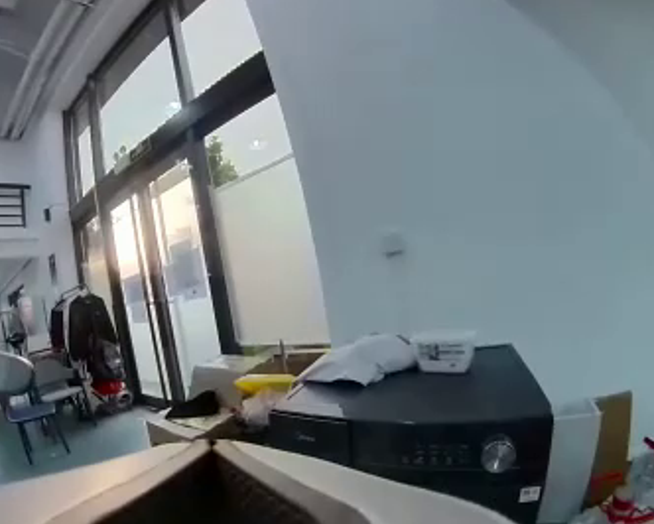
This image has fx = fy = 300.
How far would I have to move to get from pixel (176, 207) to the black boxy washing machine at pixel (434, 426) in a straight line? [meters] 2.466 meters.
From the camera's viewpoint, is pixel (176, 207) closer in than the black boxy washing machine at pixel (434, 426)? No.
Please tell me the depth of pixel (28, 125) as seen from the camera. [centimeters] 321.6 centimeters.
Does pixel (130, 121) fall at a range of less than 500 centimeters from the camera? Yes.
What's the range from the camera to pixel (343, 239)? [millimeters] 1485 millimeters.
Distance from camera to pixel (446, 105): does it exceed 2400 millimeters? No.
